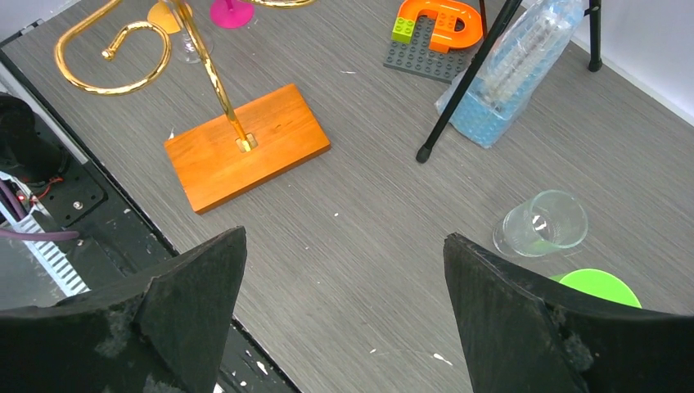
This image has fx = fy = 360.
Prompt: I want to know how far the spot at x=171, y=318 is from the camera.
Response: I'd say 89 millimetres.

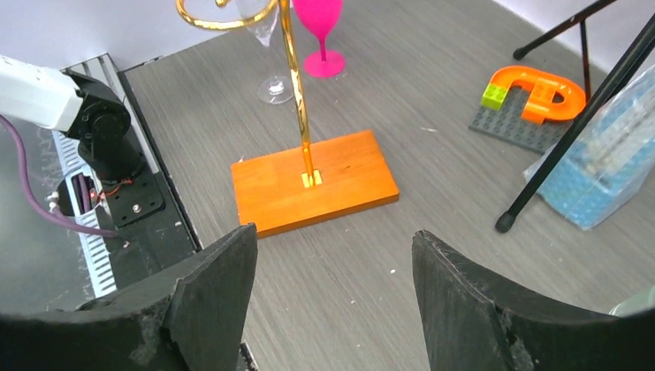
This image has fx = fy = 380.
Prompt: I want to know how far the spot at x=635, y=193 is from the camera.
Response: I'd say 502 millimetres.

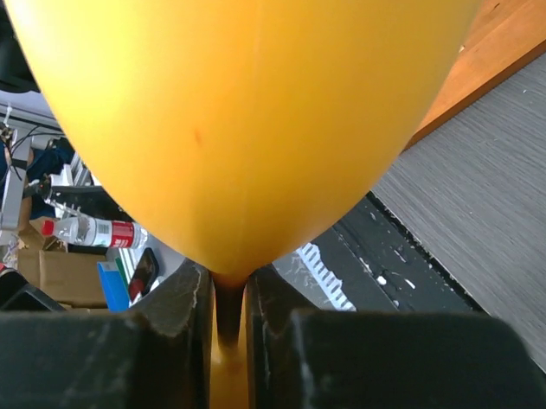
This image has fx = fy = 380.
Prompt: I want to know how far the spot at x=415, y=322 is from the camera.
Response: I'd say 35 millimetres.

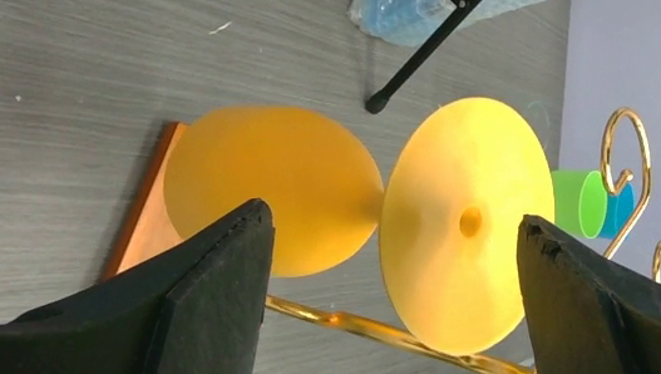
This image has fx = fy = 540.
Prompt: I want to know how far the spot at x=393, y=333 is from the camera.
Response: I'd say 268 millimetres.

